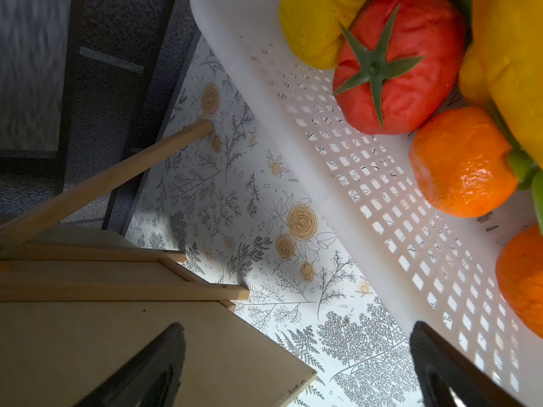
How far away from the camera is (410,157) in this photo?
13.9 cm

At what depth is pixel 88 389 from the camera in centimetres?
14.2

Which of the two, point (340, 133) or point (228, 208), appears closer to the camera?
point (340, 133)

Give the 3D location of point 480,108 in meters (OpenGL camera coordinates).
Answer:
(0.112, 0.048, -0.110)

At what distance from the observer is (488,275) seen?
0.141 meters

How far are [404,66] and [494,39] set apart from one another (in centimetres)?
3.6

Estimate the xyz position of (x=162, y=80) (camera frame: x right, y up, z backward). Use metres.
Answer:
(-0.174, 0.186, -0.394)

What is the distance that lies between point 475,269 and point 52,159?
56.5 cm

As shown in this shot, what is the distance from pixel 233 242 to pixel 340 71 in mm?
255

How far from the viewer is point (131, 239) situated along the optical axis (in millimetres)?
564

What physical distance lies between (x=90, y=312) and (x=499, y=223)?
0.322 metres

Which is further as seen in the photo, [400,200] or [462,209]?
[400,200]

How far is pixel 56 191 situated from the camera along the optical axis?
17.99 inches

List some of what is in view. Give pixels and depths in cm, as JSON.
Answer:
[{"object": "tomato", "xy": [396, 66], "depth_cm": 11.4}]

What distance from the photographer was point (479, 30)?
9.0 cm

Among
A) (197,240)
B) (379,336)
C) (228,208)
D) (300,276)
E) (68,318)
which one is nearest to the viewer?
(68,318)

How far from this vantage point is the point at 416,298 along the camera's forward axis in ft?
0.314

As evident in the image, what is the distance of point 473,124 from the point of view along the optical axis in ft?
0.350
